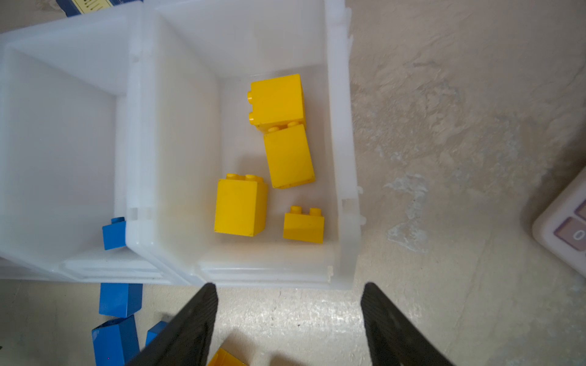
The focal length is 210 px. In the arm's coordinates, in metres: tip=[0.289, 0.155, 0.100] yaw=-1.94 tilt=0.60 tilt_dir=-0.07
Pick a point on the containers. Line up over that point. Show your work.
Containers: pixel (344, 142)
Going straight down, the gripper lands at: (300, 269)
Gap right in the picture ≈ 0.028 m
Gap up in the picture ≈ 0.067 m
Picture right, in the arm's axes = (cos(yaw), sin(yaw)) = (cos(-1.94), sin(-1.94)) = (-0.361, -0.933)
Picture up, in the arm's axes = (-sin(yaw), cos(yaw)) = (0.933, -0.361)
Move = gap right · picture right + gap up · picture up = 0.028 · (-0.361, -0.933) + 0.067 · (0.933, -0.361) = (0.052, -0.050) m
Goal = tip + move = (0.289, 0.155) + (0.052, -0.050) = (0.341, 0.105) m
Length of the move = √(0.052² + (-0.050)²) = 0.072 m
Lined up before moving (within 0.02 m)? 0.072 ≥ 0.02, so no
